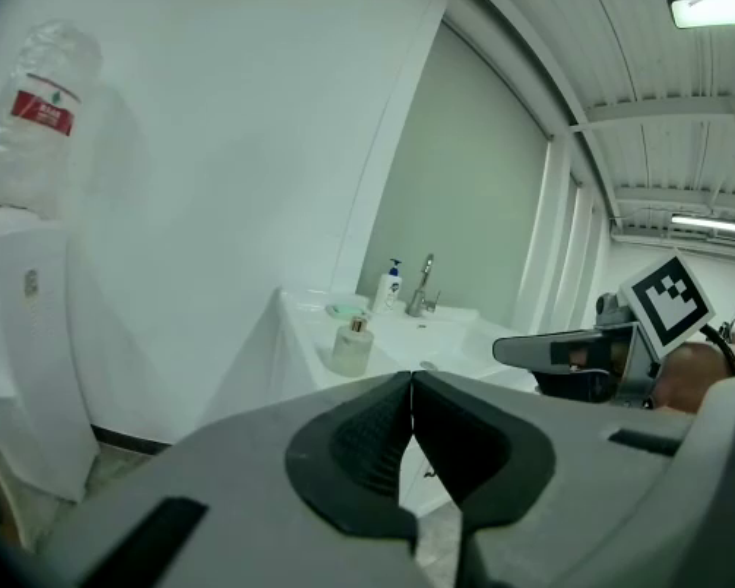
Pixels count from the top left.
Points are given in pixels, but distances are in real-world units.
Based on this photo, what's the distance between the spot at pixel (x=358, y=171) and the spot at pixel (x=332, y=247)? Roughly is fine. 0.27 meters
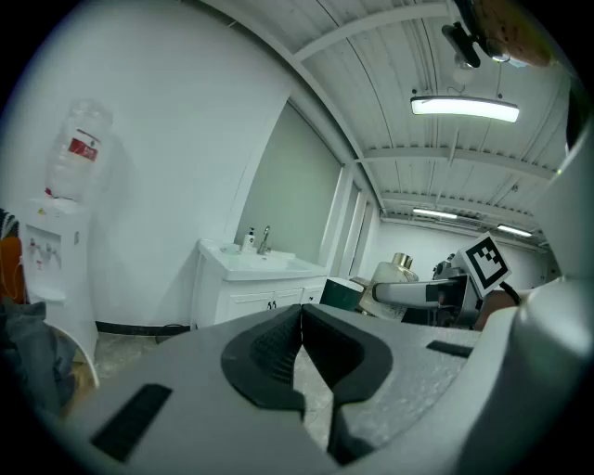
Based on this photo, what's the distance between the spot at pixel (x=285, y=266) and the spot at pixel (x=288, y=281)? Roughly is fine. 0.35 meters
